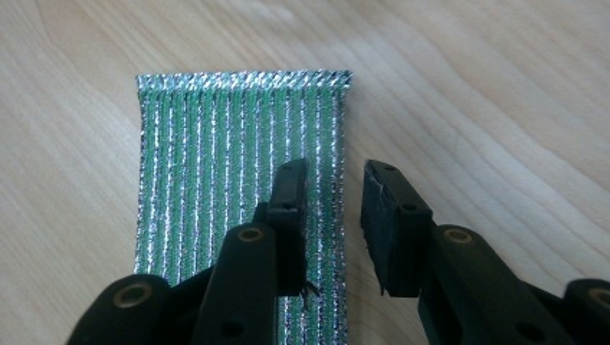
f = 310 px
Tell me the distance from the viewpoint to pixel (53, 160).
14.9 cm.

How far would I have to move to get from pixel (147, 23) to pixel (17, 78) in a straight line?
7.1 cm.

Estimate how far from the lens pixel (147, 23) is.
15.2 cm.

